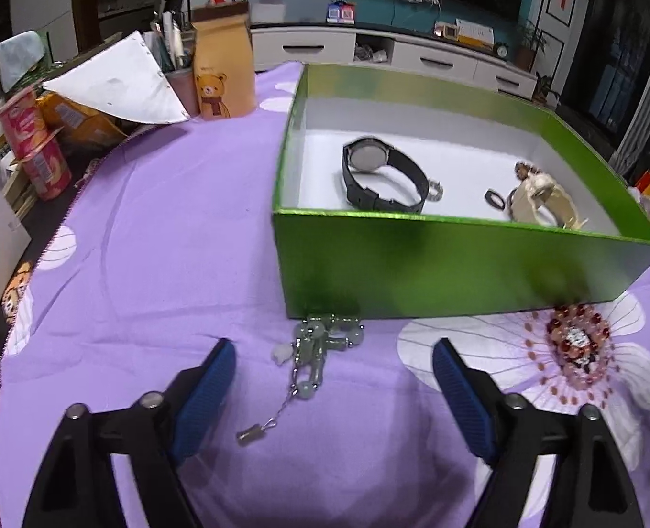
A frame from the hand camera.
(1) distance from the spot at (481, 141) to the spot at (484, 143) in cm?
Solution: 0.6
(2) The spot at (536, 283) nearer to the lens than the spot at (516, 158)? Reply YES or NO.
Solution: YES
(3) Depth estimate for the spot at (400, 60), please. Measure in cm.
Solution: 144.0
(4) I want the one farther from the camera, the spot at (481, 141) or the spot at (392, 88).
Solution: spot at (481, 141)
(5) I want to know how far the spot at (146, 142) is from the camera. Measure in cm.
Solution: 25.9
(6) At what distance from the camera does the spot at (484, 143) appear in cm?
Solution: 26.9
